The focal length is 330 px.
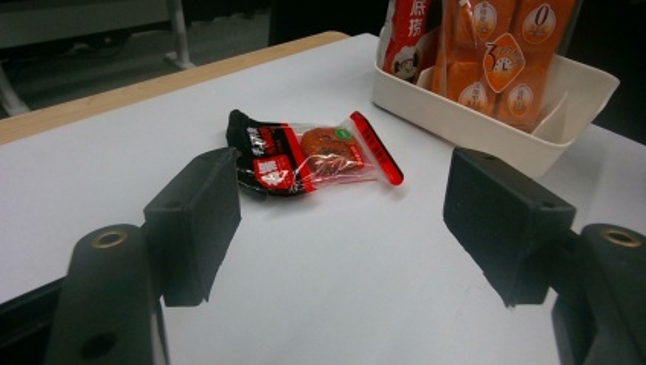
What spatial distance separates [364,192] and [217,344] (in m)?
0.174

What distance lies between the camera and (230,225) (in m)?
0.092

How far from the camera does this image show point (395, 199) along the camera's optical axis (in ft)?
0.999

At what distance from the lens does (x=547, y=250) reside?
75 millimetres

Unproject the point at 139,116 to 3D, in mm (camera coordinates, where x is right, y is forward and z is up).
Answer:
(-192, 344, 70)

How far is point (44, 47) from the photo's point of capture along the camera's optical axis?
5.277ft

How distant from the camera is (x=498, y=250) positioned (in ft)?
0.276

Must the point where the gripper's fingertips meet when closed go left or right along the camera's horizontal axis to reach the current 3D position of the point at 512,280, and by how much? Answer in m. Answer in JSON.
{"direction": "right", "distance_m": 0.041}

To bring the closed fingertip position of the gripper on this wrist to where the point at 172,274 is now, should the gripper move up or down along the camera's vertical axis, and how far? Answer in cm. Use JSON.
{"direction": "down", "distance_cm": 2.5}

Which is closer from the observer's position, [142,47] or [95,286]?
[95,286]

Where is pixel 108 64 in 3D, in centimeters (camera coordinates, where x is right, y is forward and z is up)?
(-110.5, 169.4, 61.2)

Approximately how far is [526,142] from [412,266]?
0.580ft

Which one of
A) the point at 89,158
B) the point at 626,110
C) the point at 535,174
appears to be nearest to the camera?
the point at 89,158

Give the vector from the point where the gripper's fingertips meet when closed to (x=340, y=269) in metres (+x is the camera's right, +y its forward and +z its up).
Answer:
(0.008, 0.134, -0.068)

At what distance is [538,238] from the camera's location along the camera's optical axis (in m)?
0.074

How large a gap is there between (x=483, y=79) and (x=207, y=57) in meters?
1.842

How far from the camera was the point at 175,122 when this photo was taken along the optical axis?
0.345 meters

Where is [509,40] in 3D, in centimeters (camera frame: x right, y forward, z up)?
(19.9, 35.0, 15.3)

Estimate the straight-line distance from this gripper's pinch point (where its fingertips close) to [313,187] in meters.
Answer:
0.176

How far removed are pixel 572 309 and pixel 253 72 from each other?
44.5cm

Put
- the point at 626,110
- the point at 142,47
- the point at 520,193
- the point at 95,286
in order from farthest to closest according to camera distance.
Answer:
the point at 142,47
the point at 626,110
the point at 520,193
the point at 95,286

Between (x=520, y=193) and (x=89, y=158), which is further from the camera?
(x=89, y=158)

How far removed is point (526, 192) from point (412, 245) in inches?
7.74

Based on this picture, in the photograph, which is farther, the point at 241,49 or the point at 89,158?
the point at 241,49

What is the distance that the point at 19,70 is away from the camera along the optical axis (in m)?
1.540

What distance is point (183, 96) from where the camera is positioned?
383 millimetres

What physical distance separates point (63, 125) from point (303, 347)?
1.081ft
